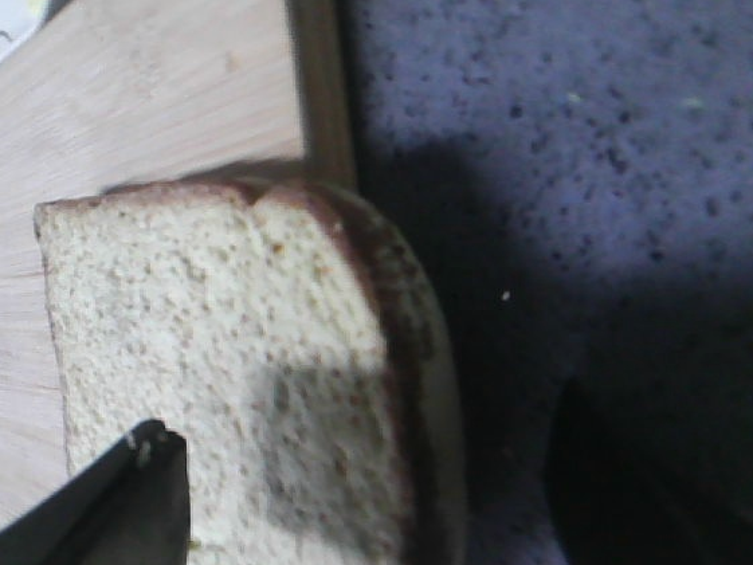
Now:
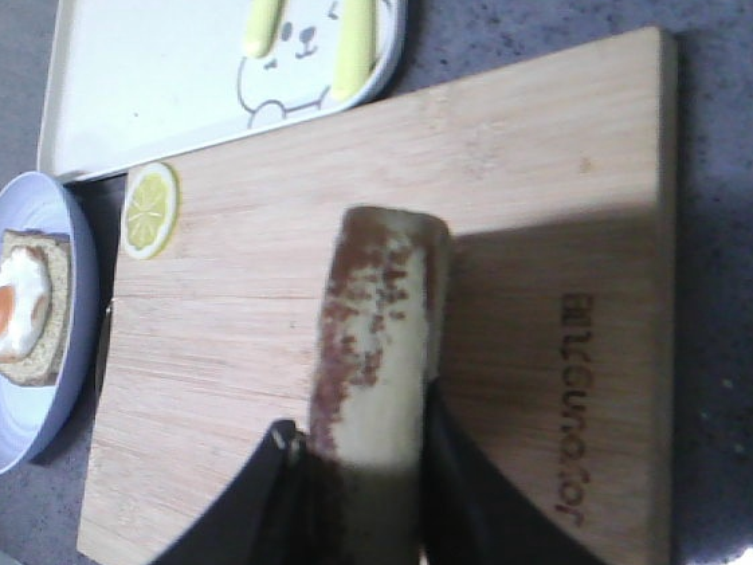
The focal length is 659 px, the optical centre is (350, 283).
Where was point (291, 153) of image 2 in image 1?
[7, 97]
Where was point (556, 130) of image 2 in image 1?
[198, 18]
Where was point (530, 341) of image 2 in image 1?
hidden
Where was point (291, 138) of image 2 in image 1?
[3, 78]
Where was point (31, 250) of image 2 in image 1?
out of view
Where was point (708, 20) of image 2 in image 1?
out of view
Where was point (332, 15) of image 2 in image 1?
out of view
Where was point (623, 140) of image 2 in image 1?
[253, 19]
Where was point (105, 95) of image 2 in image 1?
out of view
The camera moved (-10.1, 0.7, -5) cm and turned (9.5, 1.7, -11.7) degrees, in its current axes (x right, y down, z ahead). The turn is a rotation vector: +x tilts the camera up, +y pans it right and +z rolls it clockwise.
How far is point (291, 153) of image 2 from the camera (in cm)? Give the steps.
In image 1: (7, 97)
Lens distortion: small
Without the rotation = (7, 97) rotated by (-9.5, -1.7, 11.7) degrees = (29, 143)
Parallax in x = 29 − 291 = -262 px
Pixels from centre = 29 − 350 = -321 px
Depth = (focal length × move right − pixels from centre × move ahead) / parallax = (659 × (-10.1) − (-321) × (-5)) / (-262) = (-6655.9 − 1605) / (-262) = -8260.9 / (-262) = 31.5 cm
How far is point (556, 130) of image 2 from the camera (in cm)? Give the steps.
In image 1: (198, 18)
Lens distortion: small
Without the rotation = (198, 18) rotated by (-9.5, -1.7, 11.7) degrees = (230, 111)
Parallax in x = 230 − 556 = -326 px
Pixels from centre = 230 − 350 = -120 px
Depth = (focal length × move right − pixels from centre × move ahead) / parallax = (659 × (-10.1) − (-120) × (-5)) / (-326) = (-6655.9 − 600) / (-326) = -7255.9 / (-326) = 22.3 cm
